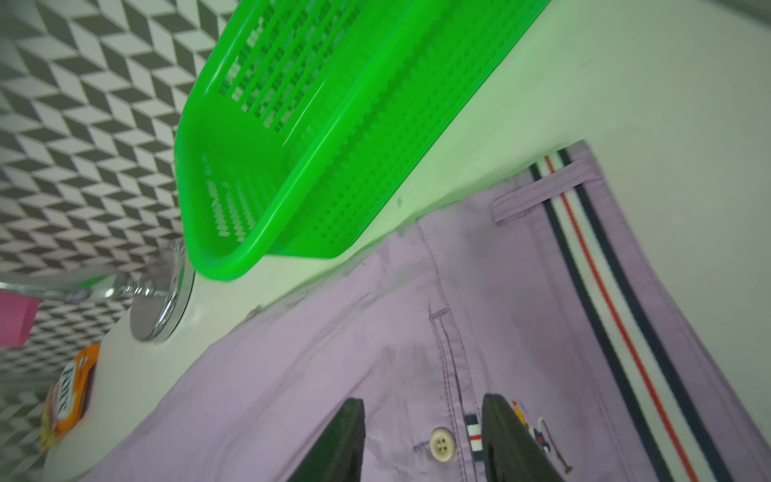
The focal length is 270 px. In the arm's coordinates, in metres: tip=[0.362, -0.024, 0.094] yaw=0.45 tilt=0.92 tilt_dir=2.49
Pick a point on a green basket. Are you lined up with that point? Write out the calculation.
Green basket: at (333, 86)
Where the gripper would land if it went straight down: (470, 380)
Gap right in the image ≈ -0.136 m
Gap up in the image ≈ 0.283 m
Image right, in the arm's axes = (cos(yaw), sin(yaw)) = (cos(0.45), sin(0.45)) = (0.900, 0.435)
Image up, in the arm's axes = (-sin(yaw), cos(yaw)) = (-0.435, 0.900)
Move = gap right * image right + gap up * image up = -0.136 * (0.900, 0.435) + 0.283 * (-0.435, 0.900) = (-0.246, 0.196) m
Goal = tip + move = (0.362, -0.024) + (-0.246, 0.196) = (0.116, 0.172) m
Length of the move = sqrt((-0.246)^2 + 0.196^2) = 0.315 m
Lined up (within 0.02 m)? 0.315 >= 0.02, so no
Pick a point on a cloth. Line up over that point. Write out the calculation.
Cloth: at (512, 298)
Where the gripper would land if it went straight down: (470, 380)
Gap right in the image ≈ 0.028 m
Gap up in the image ≈ 0.044 m
Image right, in the arm's axes = (cos(yaw), sin(yaw)) = (cos(0.45), sin(0.45)) = (0.900, 0.435)
Image up, in the arm's axes = (-sin(yaw), cos(yaw)) = (-0.435, 0.900)
Move = gap right * image right + gap up * image up = 0.028 * (0.900, 0.435) + 0.044 * (-0.435, 0.900) = (0.006, 0.052) m
Goal = tip + move = (0.362, -0.024) + (0.006, 0.052) = (0.368, 0.028) m
Length of the move = sqrt(0.006^2 + 0.052^2) = 0.052 m
Lined up already (within 0.02 m)? 0.052 >= 0.02, so no
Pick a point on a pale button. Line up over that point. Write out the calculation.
Pale button: at (443, 442)
Where the gripper would land if it went straight down: (470, 380)
Gap right in the image ≈ -0.017 m
Gap up in the image ≈ -0.032 m
Image right, in the arm's axes = (cos(yaw), sin(yaw)) = (cos(0.45), sin(0.45)) = (0.900, 0.435)
Image up, in the arm's axes = (-sin(yaw), cos(yaw)) = (-0.435, 0.900)
Move = gap right * image right + gap up * image up = -0.017 * (0.900, 0.435) + (-0.032) * (-0.435, 0.900) = (-0.001, -0.036) m
Goal = tip + move = (0.362, -0.024) + (-0.001, -0.036) = (0.361, -0.060) m
Length of the move = sqrt((-0.001)^2 + (-0.036)^2) = 0.036 m
Lined up already (within 0.02 m)? 0.036 >= 0.02, so no
